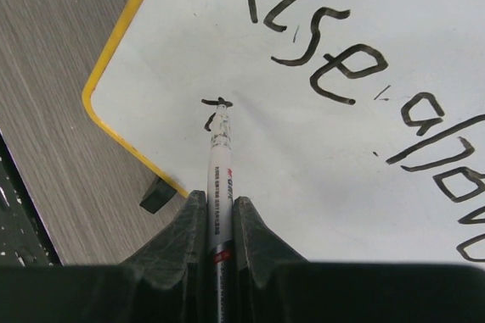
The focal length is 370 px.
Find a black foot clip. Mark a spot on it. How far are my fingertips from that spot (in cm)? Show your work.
Where the fingertips would meet: pixel (221, 203), depth ≈ 14.9 cm
Black foot clip: pixel (155, 194), depth ≈ 25.6 cm
Forward = object depth − fingertip depth = 25.6 − 14.9 = 10.7 cm
Right of the fingertips ≈ -4.8 cm
Down from the fingertips ≈ 0.7 cm
Distance = √(forward² + right² + down²) = √(10.7² + (-4.8)² + 0.7²) = 11.7 cm
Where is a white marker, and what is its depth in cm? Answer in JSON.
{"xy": [220, 172], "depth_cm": 14.4}
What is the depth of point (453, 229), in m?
0.191
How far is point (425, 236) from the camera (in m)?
0.202
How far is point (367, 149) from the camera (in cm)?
18.0
